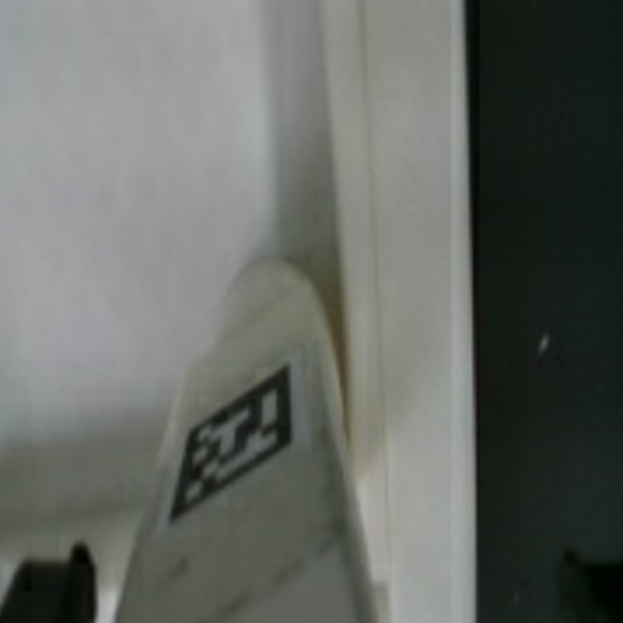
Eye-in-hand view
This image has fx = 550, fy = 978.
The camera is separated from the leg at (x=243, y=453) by 83 mm.
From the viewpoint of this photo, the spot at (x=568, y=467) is 164 mm away.
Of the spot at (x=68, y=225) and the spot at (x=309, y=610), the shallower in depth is the spot at (x=309, y=610).
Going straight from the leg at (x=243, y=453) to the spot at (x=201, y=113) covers 73 mm.
